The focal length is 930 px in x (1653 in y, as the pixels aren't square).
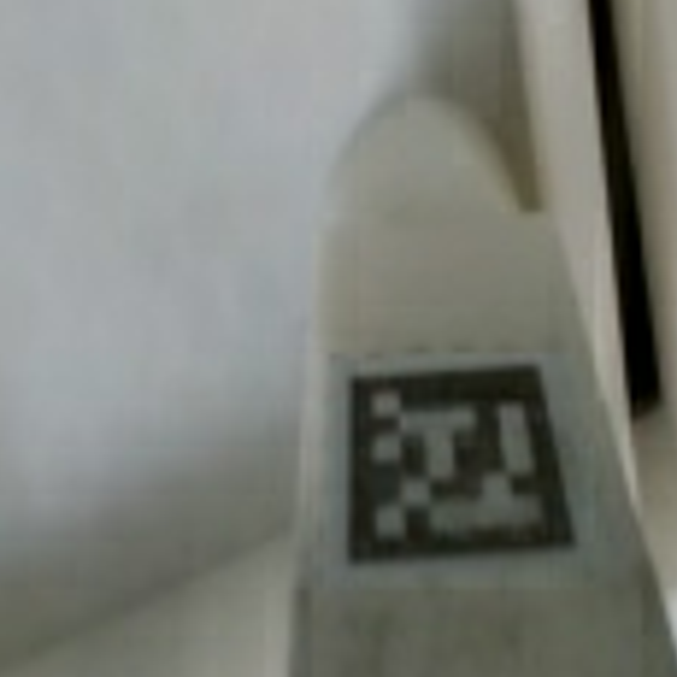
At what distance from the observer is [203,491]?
0.150 m

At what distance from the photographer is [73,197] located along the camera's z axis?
139 millimetres

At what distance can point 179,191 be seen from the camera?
13.9 cm

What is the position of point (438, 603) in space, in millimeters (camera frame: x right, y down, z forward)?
(8, 12, 76)

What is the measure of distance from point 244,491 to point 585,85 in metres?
0.066

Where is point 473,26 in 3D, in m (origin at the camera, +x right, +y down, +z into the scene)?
(0.019, -0.025, 0.133)

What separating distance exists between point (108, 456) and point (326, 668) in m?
0.084

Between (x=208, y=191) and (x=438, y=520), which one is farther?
(x=208, y=191)

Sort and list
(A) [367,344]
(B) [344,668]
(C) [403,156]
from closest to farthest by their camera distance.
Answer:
(B) [344,668] → (A) [367,344] → (C) [403,156]

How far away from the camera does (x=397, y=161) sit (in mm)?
129

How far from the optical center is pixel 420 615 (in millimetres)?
75

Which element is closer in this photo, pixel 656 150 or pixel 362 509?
pixel 362 509

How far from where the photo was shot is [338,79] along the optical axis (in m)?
0.135

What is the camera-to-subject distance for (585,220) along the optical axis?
0.117 m

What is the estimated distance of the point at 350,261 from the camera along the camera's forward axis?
0.360 ft

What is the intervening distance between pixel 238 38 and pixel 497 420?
60 mm

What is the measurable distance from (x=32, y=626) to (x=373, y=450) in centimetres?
8.8

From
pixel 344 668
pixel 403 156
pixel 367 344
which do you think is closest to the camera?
pixel 344 668

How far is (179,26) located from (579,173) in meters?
0.056

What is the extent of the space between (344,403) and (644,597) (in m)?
0.032

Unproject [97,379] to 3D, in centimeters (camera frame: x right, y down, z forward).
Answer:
(-3.7, 0.4, 14.6)

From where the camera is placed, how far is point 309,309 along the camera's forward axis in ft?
0.468
